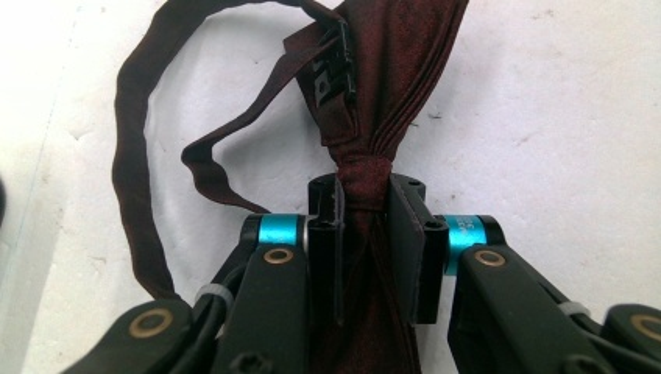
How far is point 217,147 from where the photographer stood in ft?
0.405

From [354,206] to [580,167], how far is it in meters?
0.076

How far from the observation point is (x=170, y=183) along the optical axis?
0.406 ft

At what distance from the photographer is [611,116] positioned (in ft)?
0.356

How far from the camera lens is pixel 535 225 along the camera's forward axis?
0.108 m

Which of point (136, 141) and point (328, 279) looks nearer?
point (328, 279)

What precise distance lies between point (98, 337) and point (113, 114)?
0.271ft

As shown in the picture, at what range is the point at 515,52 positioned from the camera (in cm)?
11.5

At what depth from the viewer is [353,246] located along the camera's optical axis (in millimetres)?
91

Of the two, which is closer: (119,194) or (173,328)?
(173,328)

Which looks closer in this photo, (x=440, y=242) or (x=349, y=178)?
(x=440, y=242)

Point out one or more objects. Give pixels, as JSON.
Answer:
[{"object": "dark red tie", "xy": [367, 109]}]

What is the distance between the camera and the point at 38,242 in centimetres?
12.7

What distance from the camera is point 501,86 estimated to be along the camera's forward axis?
0.373 feet

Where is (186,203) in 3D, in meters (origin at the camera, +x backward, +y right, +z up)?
(-0.122, -0.052, -0.006)

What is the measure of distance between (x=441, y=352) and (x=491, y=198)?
0.050 metres

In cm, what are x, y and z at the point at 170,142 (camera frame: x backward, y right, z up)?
(-12.6, -6.0, 1.7)

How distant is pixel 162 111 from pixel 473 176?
0.115 meters
